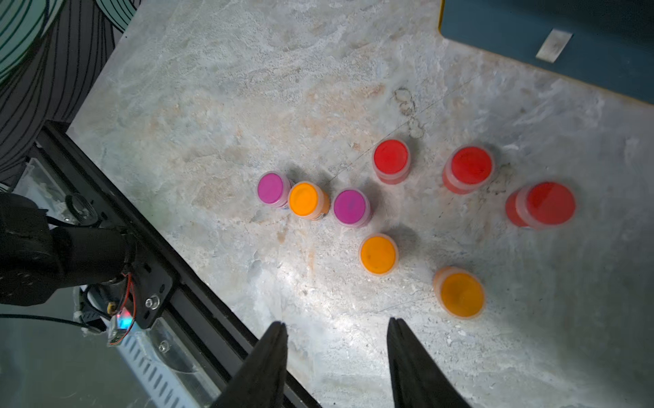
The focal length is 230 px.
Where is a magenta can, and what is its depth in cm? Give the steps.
Pixel: (353, 211)
Endpoints: (334, 213), (369, 203)
Size in pixels = sqrt((369 - 334)^2 + (213 - 203)^2) = 36 px
Physical size: about 3.3 cm
Depth = focal length * physical size / size in pixels = 230 * 3.3 / 36 = 21.1 cm
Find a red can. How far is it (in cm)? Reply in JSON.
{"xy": [541, 206], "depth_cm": 16.3}
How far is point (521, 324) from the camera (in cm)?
18.3
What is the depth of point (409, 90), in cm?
23.7
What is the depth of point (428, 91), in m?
0.232
